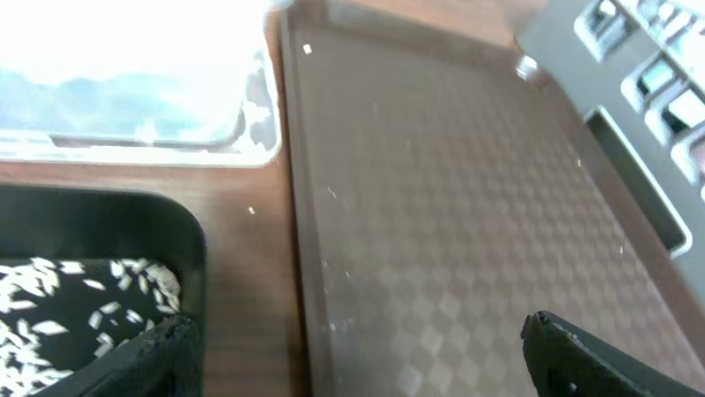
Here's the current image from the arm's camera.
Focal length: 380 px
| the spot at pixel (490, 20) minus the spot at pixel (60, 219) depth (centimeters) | 33.0 |
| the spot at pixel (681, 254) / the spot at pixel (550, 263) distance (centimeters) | 12.3 |
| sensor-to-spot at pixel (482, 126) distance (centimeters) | 32.6 |
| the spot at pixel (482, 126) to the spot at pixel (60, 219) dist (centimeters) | 29.8 |
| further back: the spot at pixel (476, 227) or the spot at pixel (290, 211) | spot at pixel (476, 227) |
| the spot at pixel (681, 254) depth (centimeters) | 28.8 |
